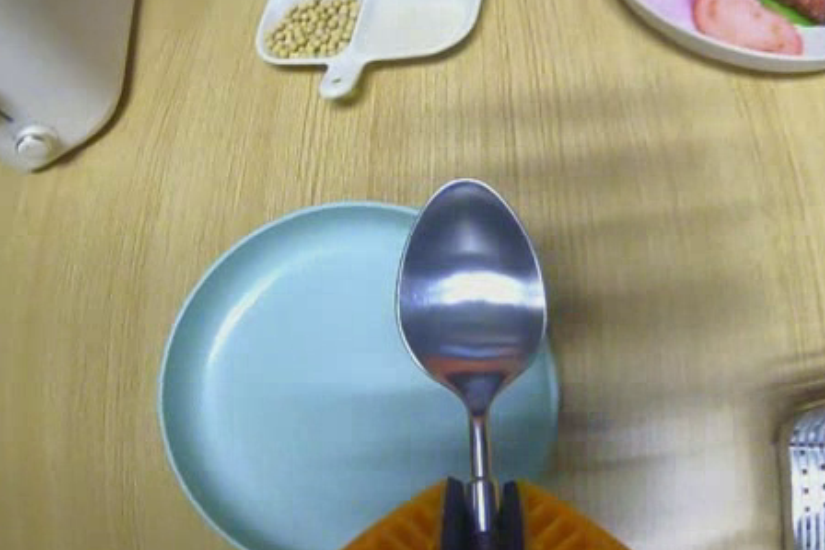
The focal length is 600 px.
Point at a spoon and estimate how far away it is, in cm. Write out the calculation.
Location: (464, 278)
Opposite edges: (427, 371), (544, 332)
Apparent size = sqrt((544 - 427)^2 + (371 - 332)^2) = 123 px
True size: about 3.2 cm
Distance from the camera = focal length * true size / apparent size = 600 * 3.2 / 123 = 15.6 cm
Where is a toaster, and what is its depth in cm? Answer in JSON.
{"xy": [15, 61], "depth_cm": 29.3}
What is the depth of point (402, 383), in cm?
27.9
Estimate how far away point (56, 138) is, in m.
0.365
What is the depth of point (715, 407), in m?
0.252
